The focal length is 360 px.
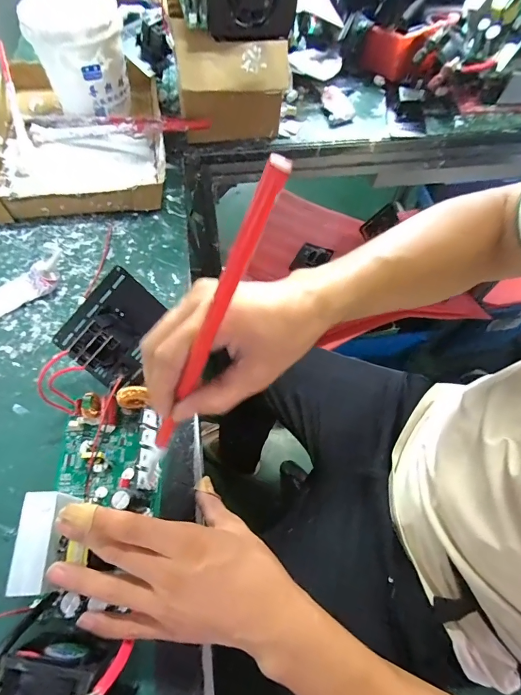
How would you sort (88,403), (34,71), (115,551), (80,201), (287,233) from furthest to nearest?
(287,233)
(34,71)
(80,201)
(88,403)
(115,551)

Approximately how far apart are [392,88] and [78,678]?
82.6cm

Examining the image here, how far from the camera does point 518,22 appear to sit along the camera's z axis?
561 millimetres

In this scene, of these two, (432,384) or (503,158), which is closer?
(432,384)

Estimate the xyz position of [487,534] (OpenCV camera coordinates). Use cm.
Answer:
(19.7, 16.4, 30.7)

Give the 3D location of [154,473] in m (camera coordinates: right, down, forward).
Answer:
(-0.093, 0.111, 0.305)

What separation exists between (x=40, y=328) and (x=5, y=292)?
2.63 inches

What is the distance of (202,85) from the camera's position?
1.514ft

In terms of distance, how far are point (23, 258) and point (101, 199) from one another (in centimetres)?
12.2

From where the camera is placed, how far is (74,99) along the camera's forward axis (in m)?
0.564

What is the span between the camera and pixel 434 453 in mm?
385

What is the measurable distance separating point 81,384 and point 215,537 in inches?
8.52

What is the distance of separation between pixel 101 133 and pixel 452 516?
0.667 metres

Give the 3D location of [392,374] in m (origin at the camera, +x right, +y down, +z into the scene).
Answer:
(0.200, 0.045, 0.558)

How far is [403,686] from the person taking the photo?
22.9 cm

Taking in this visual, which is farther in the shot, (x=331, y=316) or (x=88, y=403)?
(x=88, y=403)

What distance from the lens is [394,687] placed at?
0.732 feet

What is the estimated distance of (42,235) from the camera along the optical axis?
47.1 centimetres

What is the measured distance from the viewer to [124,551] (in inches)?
9.21

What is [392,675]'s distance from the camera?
0.232 meters

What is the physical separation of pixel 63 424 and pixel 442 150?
2.205 feet

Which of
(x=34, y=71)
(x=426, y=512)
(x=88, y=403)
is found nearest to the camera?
(x=88, y=403)

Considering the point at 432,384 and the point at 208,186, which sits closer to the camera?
the point at 432,384
